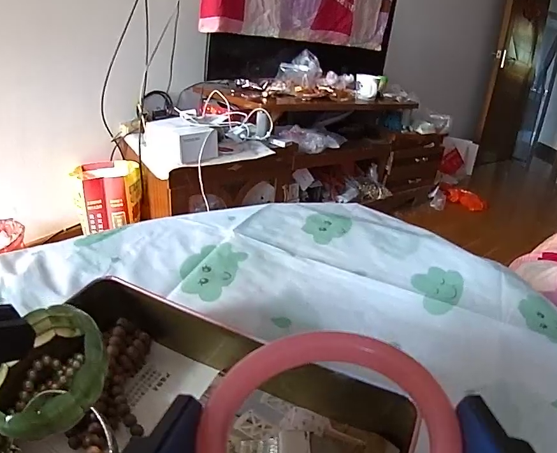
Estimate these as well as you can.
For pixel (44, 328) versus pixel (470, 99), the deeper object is pixel (470, 99).
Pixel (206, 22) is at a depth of one hundred twenty centimetres.
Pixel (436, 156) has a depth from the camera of one hundred eighty-nine centimetres.
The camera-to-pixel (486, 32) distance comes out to two hundred thirty-four centimetres.
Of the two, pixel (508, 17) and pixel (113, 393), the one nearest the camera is pixel (113, 393).
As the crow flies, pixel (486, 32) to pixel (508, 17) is twenty-seven centimetres.
